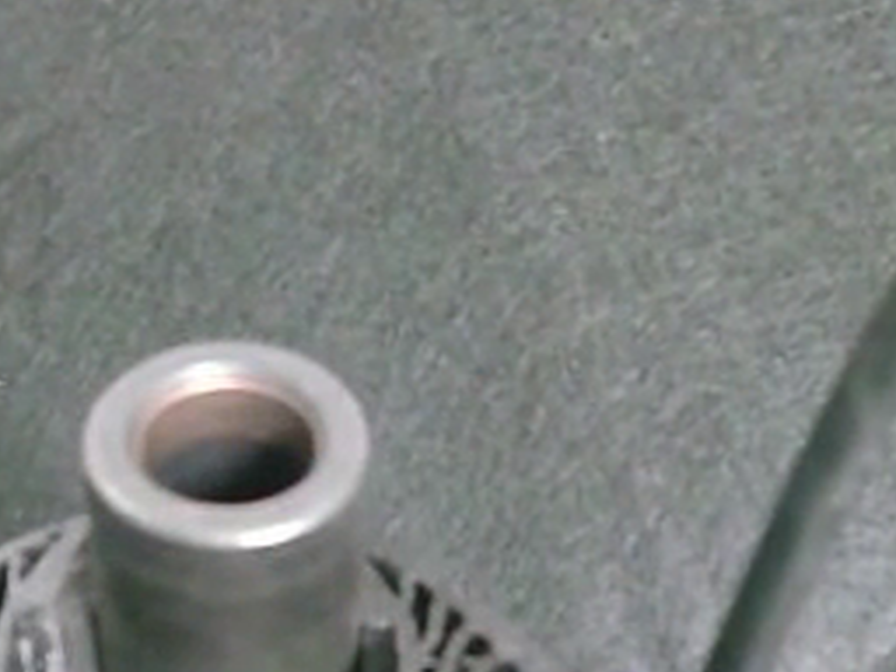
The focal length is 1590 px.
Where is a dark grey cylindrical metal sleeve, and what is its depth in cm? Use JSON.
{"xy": [229, 442], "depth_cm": 11.7}
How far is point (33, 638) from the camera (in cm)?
11.5
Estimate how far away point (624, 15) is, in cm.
18.7
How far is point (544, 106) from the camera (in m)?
0.18
